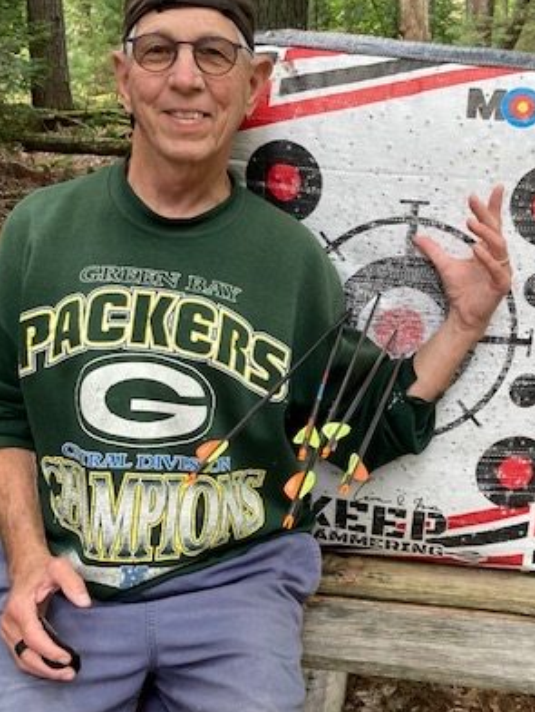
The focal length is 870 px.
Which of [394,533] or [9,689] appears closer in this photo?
[9,689]

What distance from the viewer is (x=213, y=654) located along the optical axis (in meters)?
1.63

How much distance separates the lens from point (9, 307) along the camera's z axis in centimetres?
174

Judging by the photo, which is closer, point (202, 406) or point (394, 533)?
point (202, 406)

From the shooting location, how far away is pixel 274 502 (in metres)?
1.79

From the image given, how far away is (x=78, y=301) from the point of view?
5.53 ft

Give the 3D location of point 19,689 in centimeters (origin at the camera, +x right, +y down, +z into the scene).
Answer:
(-44, 59, 160)

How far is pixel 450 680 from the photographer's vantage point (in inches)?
66.9

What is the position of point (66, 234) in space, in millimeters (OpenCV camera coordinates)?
(-392, -238, 1729)

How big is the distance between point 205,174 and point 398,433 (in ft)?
2.20

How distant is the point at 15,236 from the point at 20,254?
1.7 inches

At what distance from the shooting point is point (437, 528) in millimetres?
1999

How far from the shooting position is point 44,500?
69.8 inches

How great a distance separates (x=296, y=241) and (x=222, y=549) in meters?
0.63

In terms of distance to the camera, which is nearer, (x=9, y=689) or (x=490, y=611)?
(x=9, y=689)

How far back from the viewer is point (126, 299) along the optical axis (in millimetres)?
1681

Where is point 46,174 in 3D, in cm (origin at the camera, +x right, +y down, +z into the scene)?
(-155, -128, 622)

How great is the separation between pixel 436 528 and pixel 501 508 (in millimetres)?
158

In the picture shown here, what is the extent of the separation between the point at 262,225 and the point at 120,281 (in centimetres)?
30

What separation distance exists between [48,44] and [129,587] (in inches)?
301

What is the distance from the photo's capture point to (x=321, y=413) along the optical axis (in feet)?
6.07
